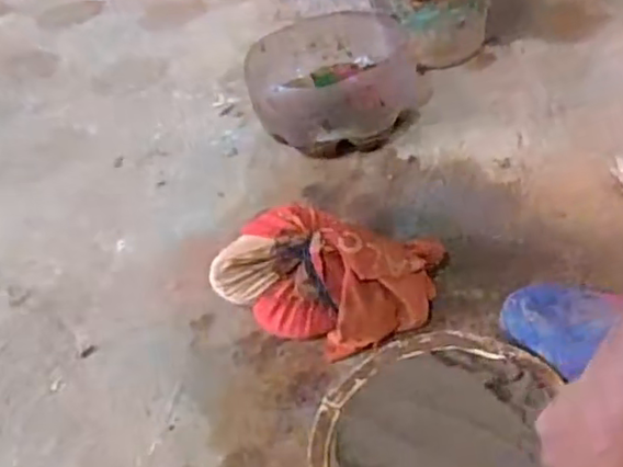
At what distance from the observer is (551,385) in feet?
1.91

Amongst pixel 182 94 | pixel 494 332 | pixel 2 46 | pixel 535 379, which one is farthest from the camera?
pixel 2 46

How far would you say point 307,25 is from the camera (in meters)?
1.06

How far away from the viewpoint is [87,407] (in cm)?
76.4

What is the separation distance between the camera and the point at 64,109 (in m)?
1.25

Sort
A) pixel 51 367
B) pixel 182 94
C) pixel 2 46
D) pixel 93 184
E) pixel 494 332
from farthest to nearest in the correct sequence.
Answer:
pixel 2 46 → pixel 182 94 → pixel 93 184 → pixel 51 367 → pixel 494 332

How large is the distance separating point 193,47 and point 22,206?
47.9cm

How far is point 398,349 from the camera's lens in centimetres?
65.5

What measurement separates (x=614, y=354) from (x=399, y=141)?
63.1 cm

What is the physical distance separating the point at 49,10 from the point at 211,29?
0.46m

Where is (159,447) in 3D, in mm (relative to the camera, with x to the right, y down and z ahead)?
(-142, 206, 705)

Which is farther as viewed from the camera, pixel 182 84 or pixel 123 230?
pixel 182 84

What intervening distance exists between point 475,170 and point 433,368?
0.37m

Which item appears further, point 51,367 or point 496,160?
point 496,160

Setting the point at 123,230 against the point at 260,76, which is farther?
the point at 260,76

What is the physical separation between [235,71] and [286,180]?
0.37 m

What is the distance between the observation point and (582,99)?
955 millimetres

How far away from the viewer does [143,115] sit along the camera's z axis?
47.03 inches

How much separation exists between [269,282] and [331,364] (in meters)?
0.11

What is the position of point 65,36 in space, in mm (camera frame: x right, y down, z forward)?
(-476, -391, 1433)

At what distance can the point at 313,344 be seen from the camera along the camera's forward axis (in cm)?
74.1

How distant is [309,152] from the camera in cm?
98.3

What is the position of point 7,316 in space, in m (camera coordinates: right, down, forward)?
(-0.359, 0.098, 0.898)
